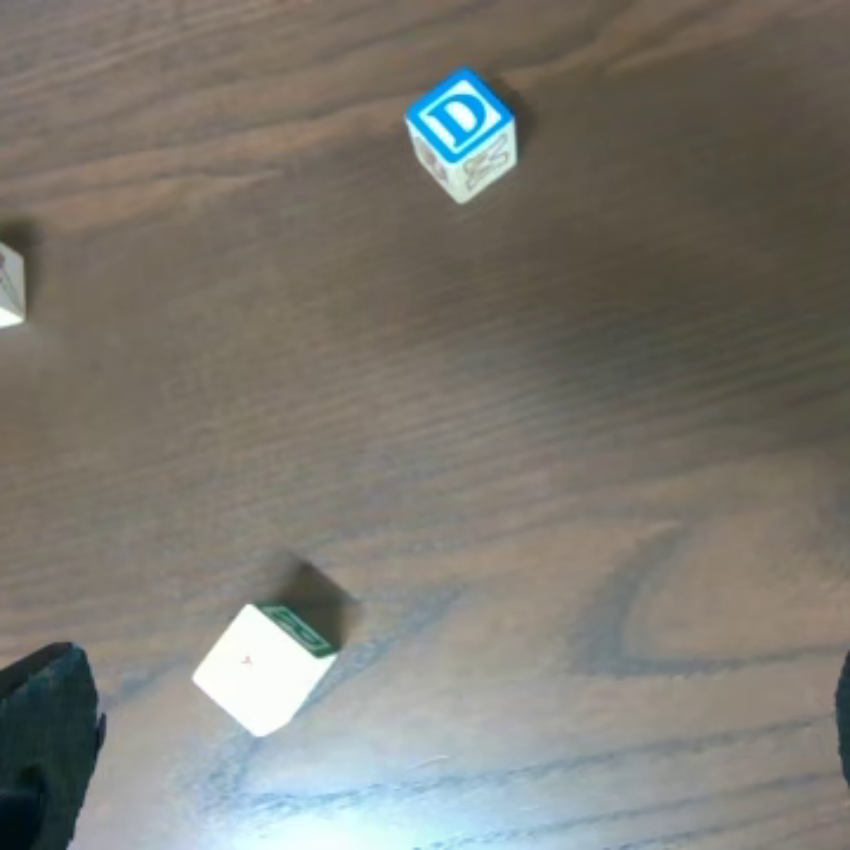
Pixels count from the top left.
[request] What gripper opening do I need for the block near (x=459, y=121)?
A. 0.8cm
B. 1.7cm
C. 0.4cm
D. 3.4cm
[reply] D
